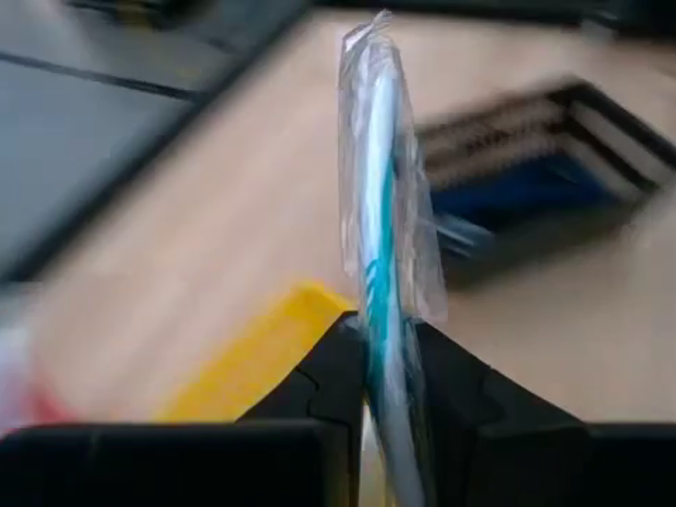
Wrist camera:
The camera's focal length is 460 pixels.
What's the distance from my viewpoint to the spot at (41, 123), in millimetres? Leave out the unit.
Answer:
2190
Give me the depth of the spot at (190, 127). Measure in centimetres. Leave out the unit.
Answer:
43.1
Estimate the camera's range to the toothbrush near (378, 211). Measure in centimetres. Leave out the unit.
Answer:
10.6
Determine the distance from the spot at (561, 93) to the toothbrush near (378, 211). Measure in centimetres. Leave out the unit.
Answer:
26.6
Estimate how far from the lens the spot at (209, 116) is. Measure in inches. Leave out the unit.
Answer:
17.3
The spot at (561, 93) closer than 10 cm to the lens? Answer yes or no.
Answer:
No
